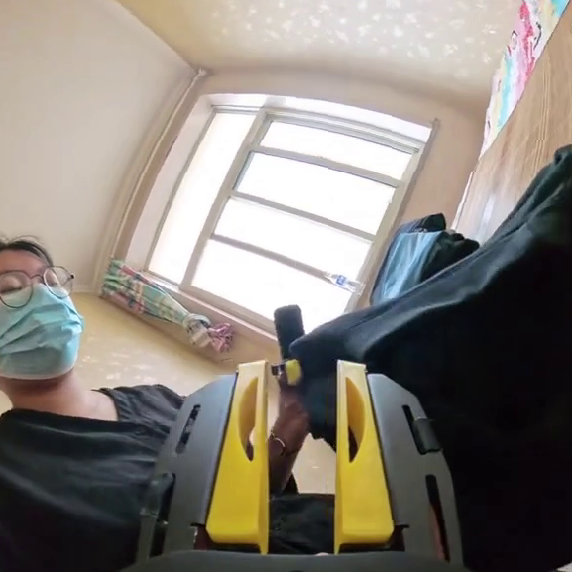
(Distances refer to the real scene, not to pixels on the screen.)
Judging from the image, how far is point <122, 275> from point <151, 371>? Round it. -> Approximately 1.4 meters
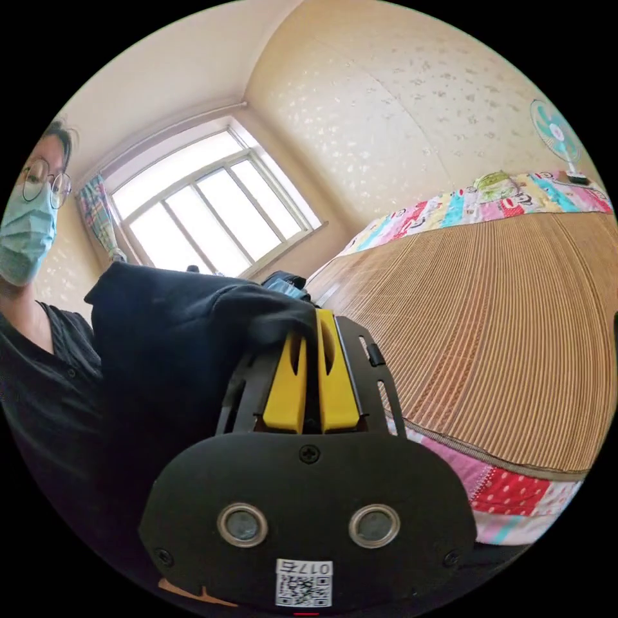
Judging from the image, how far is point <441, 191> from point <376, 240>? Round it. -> Approximately 0.9 meters
